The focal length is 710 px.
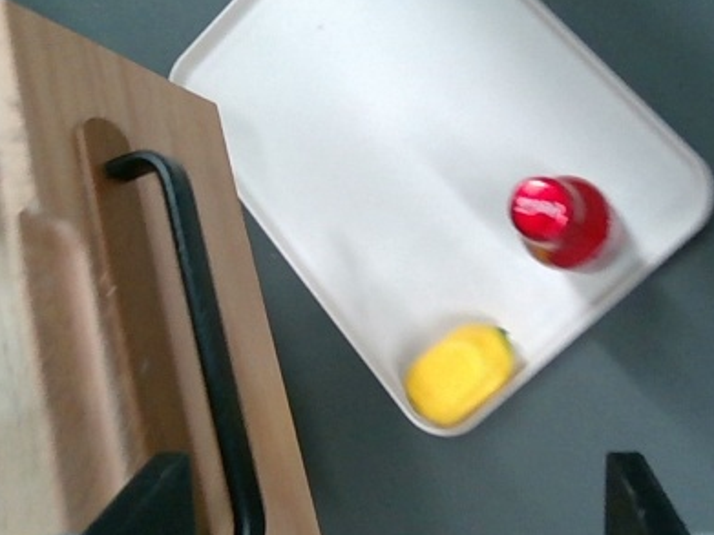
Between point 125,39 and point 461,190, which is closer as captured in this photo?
point 461,190

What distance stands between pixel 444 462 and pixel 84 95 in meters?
0.339

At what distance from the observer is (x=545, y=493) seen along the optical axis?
1.530ft

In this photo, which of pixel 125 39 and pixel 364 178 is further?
pixel 125 39

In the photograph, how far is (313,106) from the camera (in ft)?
1.804

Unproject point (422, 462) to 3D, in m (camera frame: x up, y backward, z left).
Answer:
(-0.137, -0.503, -0.048)

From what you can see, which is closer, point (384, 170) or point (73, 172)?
point (73, 172)

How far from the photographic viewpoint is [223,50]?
23.08 inches

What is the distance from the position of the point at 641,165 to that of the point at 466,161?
121mm

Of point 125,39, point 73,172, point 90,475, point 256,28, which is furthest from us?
point 125,39

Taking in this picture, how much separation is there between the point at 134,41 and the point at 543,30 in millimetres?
357

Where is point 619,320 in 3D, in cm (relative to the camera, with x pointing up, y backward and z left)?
(-3.5, -44.8, -17.3)

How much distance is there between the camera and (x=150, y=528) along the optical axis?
129 mm

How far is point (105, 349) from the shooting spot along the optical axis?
24.8cm

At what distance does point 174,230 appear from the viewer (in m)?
0.259

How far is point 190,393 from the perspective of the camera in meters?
0.272

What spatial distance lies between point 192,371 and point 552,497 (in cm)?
29.1

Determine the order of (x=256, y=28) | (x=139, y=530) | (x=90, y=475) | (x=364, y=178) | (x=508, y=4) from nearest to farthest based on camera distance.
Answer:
(x=139, y=530) < (x=90, y=475) < (x=508, y=4) < (x=364, y=178) < (x=256, y=28)

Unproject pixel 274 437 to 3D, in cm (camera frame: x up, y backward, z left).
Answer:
(-7.4, -32.0, 3.5)

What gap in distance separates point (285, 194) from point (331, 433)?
18.5 cm

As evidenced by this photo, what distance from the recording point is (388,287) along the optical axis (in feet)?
1.703

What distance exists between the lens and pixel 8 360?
0.355 m

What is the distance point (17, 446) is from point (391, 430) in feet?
0.814
